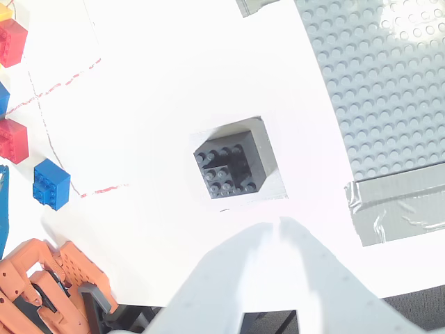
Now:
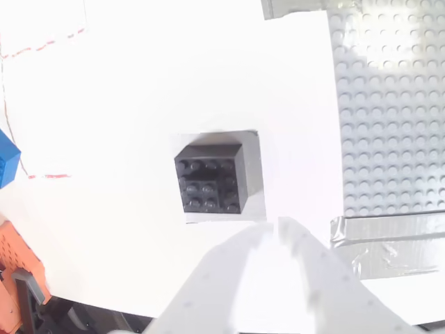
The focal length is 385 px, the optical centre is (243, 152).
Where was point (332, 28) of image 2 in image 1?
[301, 11]
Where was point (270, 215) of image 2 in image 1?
[290, 190]
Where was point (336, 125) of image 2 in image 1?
[326, 97]
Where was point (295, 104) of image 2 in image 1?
[286, 85]
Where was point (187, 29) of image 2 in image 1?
[183, 42]
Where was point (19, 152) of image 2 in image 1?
[69, 175]
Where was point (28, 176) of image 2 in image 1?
[80, 195]
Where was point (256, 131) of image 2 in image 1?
[259, 116]
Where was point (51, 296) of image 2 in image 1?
[119, 305]
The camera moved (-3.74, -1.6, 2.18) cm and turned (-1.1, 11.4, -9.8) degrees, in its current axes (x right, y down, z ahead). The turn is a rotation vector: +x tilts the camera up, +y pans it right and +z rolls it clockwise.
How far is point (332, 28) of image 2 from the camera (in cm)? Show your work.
Same point in image 1: (301, 11)
Lens distortion: too large to triangulate
Estimated depth ~ 17.0 cm
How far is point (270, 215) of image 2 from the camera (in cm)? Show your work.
Same point in image 1: (290, 190)
Lens distortion: small
With the camera's turn undone = (290, 190) rotated by (1.1, -11.4, 9.8) degrees = (207, 183)
Parallax in x = 207 - 270 = -63 px
Pixels from centre = 207 - 243 = -36 px
Depth = (focal length * move right - pixels from centre * move ahead) / parallax = (385 * (-3.74) - (-36) * 2.18) / (-63) = (-1439.9 - (-78.48)) / (-63) = -1361.42 / (-63) = 21.6 cm
